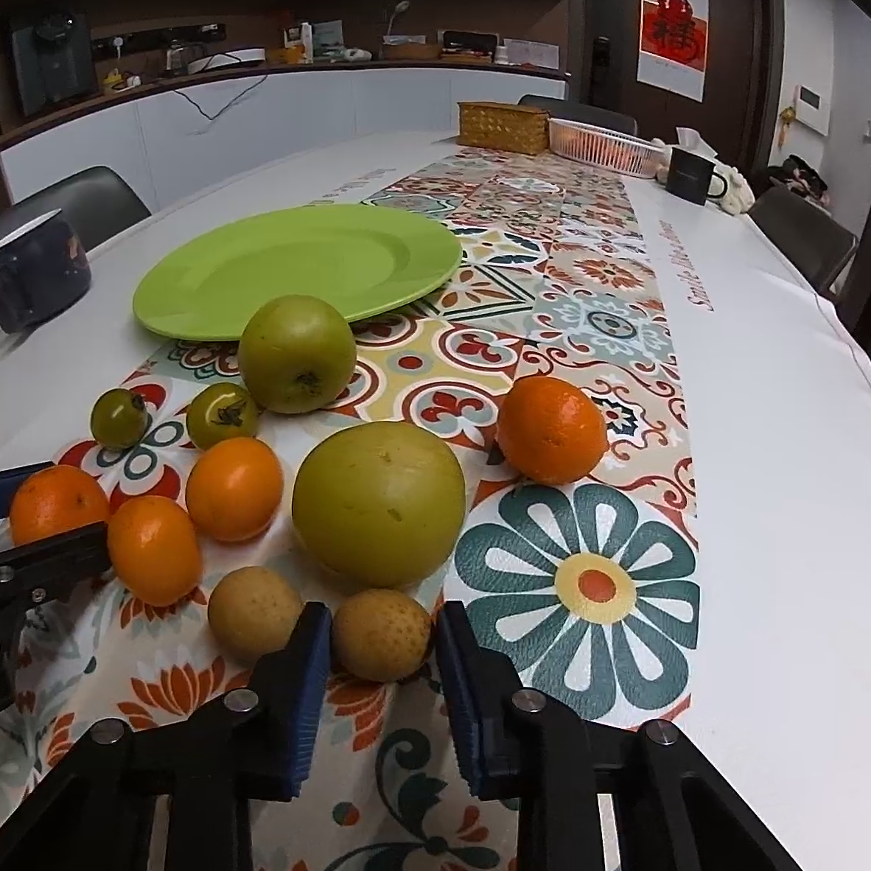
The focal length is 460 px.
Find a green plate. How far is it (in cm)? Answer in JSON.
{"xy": [366, 259], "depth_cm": 27.9}
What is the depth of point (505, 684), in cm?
8.6
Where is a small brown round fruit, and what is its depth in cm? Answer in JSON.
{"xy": [378, 628], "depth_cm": 11.1}
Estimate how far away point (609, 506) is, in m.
0.157
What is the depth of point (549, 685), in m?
0.118
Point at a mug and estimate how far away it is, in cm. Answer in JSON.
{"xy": [38, 273], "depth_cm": 25.6}
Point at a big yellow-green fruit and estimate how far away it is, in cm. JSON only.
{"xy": [378, 502], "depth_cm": 10.9}
